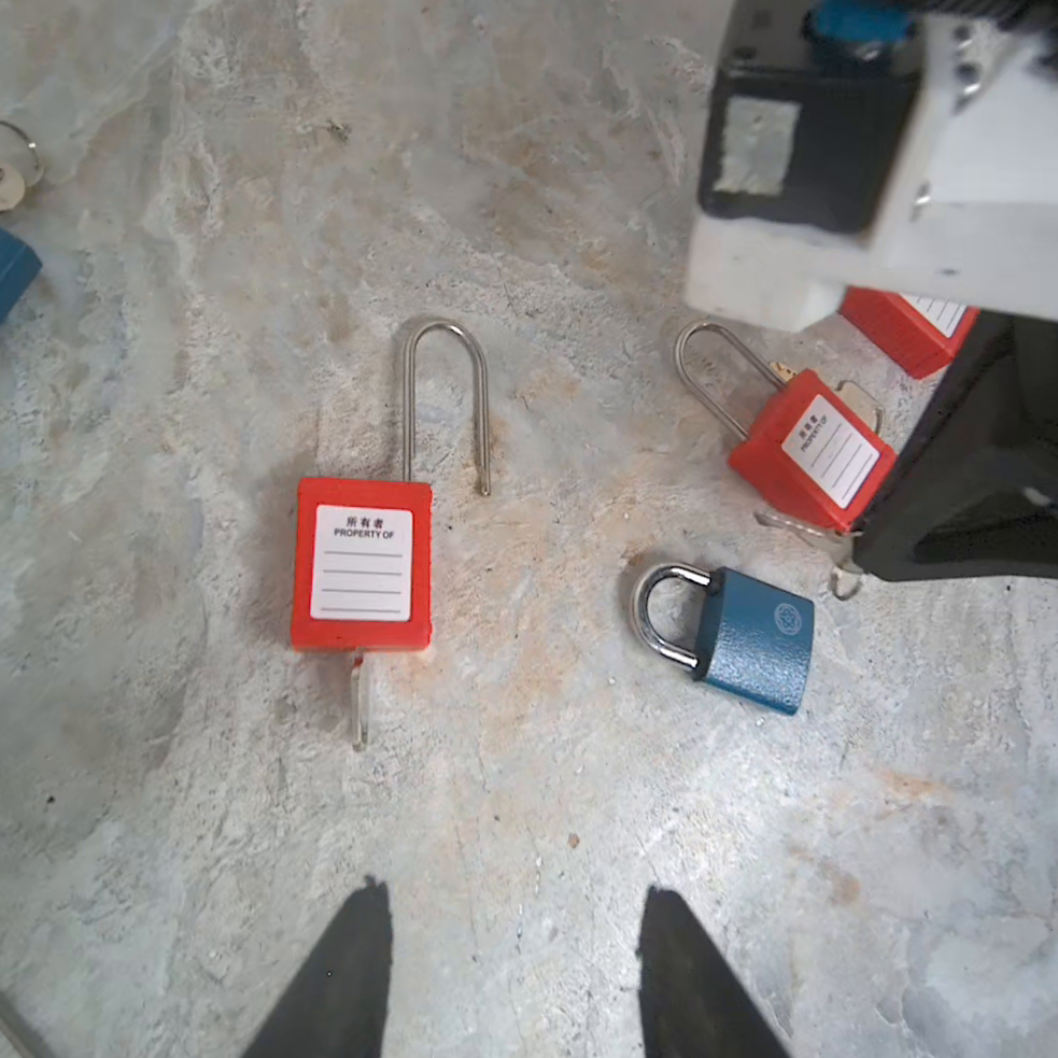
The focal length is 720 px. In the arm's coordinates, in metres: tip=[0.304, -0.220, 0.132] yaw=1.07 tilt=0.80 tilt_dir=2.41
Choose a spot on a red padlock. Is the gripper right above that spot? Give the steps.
Red padlock: at (812, 457)
Where the gripper would land: (407, 830)
Gap right in the picture ~ 0.134 m
Gap up in the picture ~ 0.110 m
Picture right, in the arm's axes = (cos(yaw), sin(yaw)) = (cos(1.07), sin(1.07)) = (0.480, 0.877)
Picture up, in the arm's axes = (-sin(yaw), cos(yaw)) = (-0.877, 0.480)
Move = gap right * picture right + gap up * picture up = 0.134 * (0.480, 0.877) + 0.110 * (-0.877, 0.480) = (-0.032, 0.170) m
Goal = tip + move = (0.304, -0.220) + (-0.032, 0.170) = (0.272, -0.050) m
Length of the move = sqrt((-0.032)**2 + 0.170**2) = 0.173 m
Lined up (within 0.02 m)? 0.173 >= 0.02, so no
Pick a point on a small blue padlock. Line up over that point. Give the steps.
Small blue padlock: at (755, 637)
Where the gripper would land: (407, 830)
Gap right in the picture ~ 0.110 m
Gap up in the picture ~ 0.052 m
Picture right, in the arm's axes = (cos(yaw), sin(yaw)) = (cos(1.07), sin(1.07)) = (0.480, 0.877)
Picture up, in the arm's axes = (-sin(yaw), cos(yaw)) = (-0.877, 0.480)
Move = gap right * picture right + gap up * picture up = 0.110 * (0.480, 0.877) + 0.052 * (-0.877, 0.480) = (0.007, 0.121) m
Goal = tip + move = (0.304, -0.220) + (0.007, 0.121) = (0.311, -0.099) m
Length of the move = sqrt(0.007**2 + 0.121**2) = 0.121 m
Lined up already (within 0.02 m)? 0.121 >= 0.02, so no
